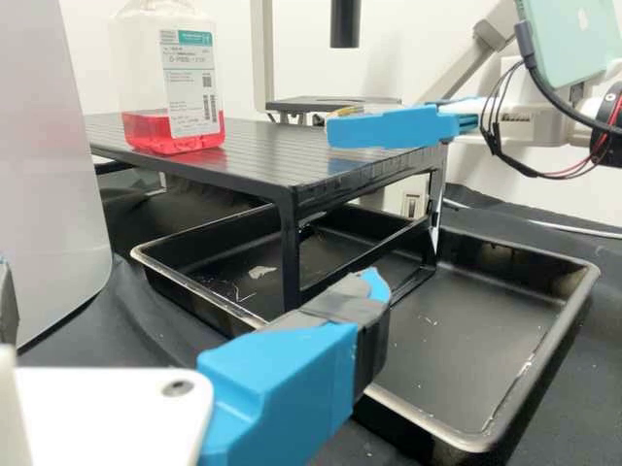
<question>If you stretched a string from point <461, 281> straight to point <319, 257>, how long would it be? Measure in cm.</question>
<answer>16.2 centimeters.</answer>
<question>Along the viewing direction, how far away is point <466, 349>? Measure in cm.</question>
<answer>35.8 centimeters.</answer>
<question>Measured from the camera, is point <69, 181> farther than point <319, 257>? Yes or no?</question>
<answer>No.</answer>
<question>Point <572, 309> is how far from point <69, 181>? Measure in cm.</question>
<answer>43.2 centimeters.</answer>
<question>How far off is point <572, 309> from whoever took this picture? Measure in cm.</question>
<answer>34.1 centimeters.</answer>
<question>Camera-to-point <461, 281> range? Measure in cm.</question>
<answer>46.3 centimeters.</answer>
